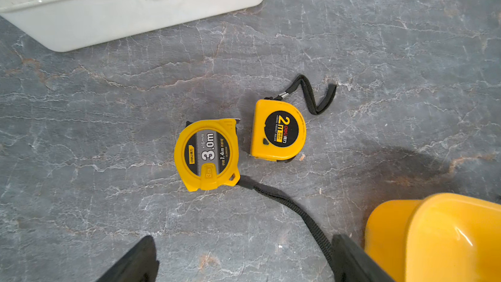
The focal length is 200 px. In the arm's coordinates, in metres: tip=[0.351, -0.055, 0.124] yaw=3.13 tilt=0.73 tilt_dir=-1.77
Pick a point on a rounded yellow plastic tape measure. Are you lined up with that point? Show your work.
Rounded yellow plastic tape measure: at (207, 146)
Going straight down, the gripper lands at: (224, 217)
Offset right in the picture: about -0.019 m
Offset up in the picture: about 0.060 m
Picture right, in the arm's axes = (cos(yaw), sin(yaw)) = (cos(3.13), sin(3.13)) = (-1.000, 0.012)
Picture up, in the arm's axes = (-sin(yaw), cos(yaw)) = (-0.012, -1.000)
Move = offset right * picture right + offset up * picture up = -0.019 * (-1.000, 0.012) + 0.060 * (-0.012, -1.000) = (0.018, -0.060) m
Goal = tip + move = (0.351, -0.055) + (0.018, -0.060) = (0.369, -0.115) m
Distance to move = sqrt(0.018^2 + (-0.060)^2) = 0.063 m
Lined up (within 0.02 m)? 0.063 >= 0.02, so no
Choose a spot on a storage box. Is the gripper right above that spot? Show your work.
Storage box: at (78, 2)
Going straight down, the gripper lands at: (224, 217)
Offset right in the picture: about -0.124 m
Offset up in the picture: about 0.161 m
Picture right, in the arm's axes = (cos(yaw), sin(yaw)) = (cos(3.13), sin(3.13)) = (-1.000, 0.012)
Picture up, in the arm's axes = (-sin(yaw), cos(yaw)) = (-0.012, -1.000)
Move = offset right * picture right + offset up * picture up = -0.124 * (-1.000, 0.012) + 0.161 * (-0.012, -1.000) = (0.122, -0.162) m
Goal = tip + move = (0.351, -0.055) + (0.122, -0.162) = (0.473, -0.217) m
Distance to move = sqrt(0.122^2 + (-0.162)^2) = 0.203 m
Lined up (within 0.02 m)? 0.203 >= 0.02, so no
